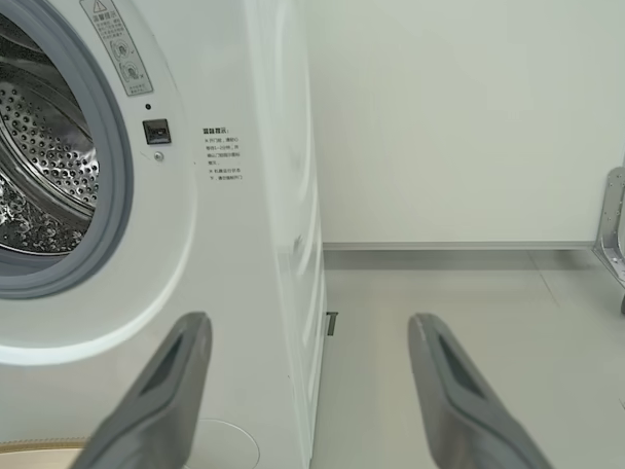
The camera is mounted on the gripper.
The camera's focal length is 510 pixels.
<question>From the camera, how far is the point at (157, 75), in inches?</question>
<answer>15.9</answer>
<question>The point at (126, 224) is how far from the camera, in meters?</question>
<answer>0.465</answer>
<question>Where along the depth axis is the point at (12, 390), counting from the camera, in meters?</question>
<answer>0.542</answer>
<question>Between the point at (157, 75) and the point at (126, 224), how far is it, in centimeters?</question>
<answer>14.0</answer>
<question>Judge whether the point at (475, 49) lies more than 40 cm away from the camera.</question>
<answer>Yes.</answer>
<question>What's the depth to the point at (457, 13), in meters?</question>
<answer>0.856</answer>
